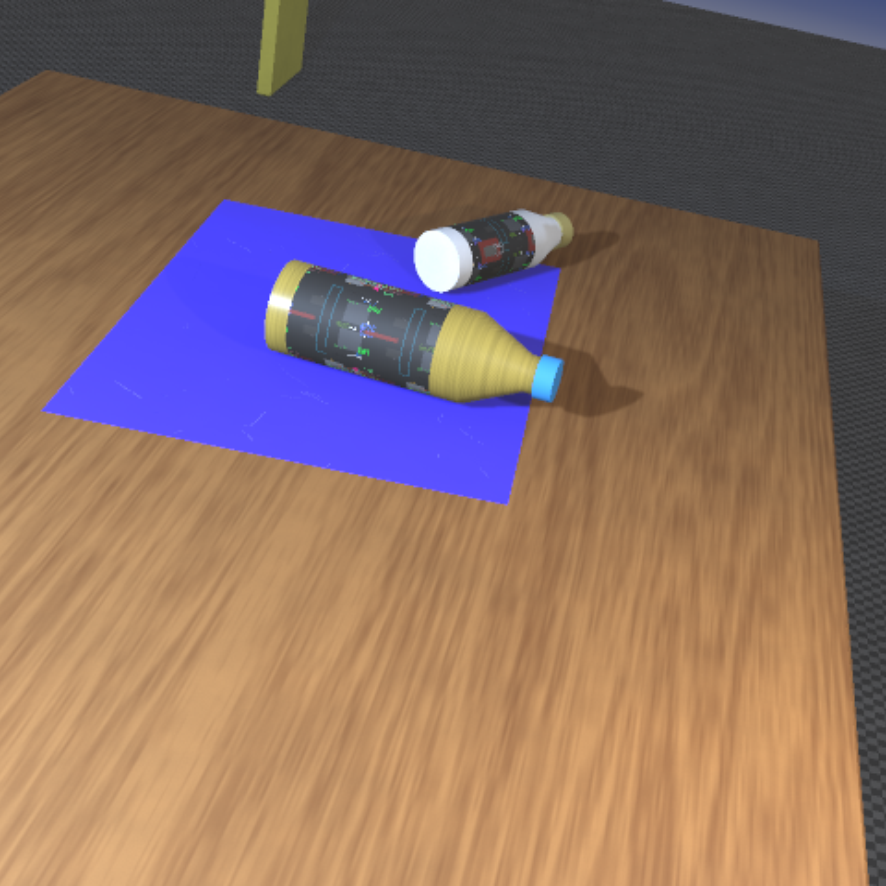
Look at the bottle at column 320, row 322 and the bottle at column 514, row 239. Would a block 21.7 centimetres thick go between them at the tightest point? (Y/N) N
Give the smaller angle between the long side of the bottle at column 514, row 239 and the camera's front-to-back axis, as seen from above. 39 deg
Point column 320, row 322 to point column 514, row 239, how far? 25.4 centimetres
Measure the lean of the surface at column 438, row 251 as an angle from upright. 0 deg
